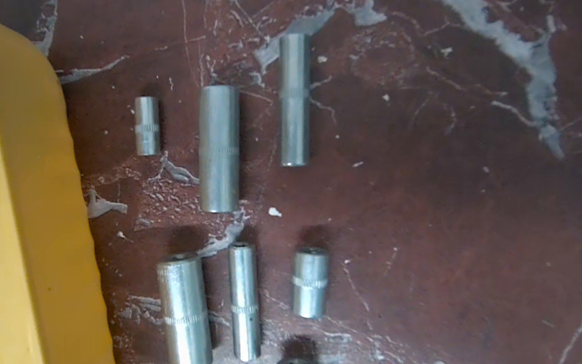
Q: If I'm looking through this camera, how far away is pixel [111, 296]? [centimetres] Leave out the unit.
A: 19.3
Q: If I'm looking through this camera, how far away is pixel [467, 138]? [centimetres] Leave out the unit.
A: 17.4
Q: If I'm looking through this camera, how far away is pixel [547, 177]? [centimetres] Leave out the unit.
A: 17.3
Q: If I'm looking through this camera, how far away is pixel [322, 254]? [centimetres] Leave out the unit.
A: 17.0
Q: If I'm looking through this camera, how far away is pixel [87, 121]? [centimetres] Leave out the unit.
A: 18.8
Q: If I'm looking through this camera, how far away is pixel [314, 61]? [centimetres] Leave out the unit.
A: 17.7
